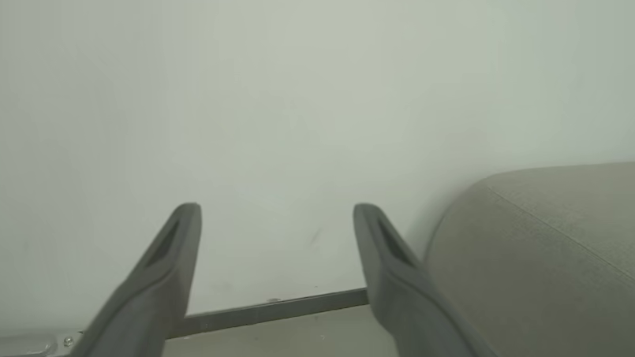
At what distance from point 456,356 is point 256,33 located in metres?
0.528

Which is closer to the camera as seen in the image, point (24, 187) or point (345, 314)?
point (24, 187)

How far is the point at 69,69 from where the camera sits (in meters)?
0.464

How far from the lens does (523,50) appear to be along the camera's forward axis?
0.697m

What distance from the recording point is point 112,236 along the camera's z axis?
590 millimetres

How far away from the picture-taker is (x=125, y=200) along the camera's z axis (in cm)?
57.1

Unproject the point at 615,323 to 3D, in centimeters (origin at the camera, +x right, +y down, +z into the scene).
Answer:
(36.0, 17.5, 49.1)

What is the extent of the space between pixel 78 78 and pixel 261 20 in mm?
255

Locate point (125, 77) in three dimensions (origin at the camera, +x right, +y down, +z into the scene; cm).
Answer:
(-25.7, -13.5, 49.3)

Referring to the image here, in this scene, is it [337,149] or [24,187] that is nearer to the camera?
[24,187]

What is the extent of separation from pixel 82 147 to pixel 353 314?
62.4 cm

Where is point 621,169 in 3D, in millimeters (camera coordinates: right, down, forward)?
(564, -17, 748)

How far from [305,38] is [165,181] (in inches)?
11.94

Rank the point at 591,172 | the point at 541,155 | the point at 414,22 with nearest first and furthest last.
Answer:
the point at 414,22 → the point at 591,172 → the point at 541,155

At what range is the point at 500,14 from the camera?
647mm

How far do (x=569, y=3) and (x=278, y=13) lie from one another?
522 millimetres

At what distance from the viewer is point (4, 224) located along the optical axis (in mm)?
517

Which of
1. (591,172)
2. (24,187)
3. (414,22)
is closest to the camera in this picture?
(24,187)

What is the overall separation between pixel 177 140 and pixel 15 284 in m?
0.343

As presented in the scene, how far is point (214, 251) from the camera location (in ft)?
2.211

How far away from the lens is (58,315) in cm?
61.5

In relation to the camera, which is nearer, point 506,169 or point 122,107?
point 122,107

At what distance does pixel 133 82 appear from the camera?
1.641 feet
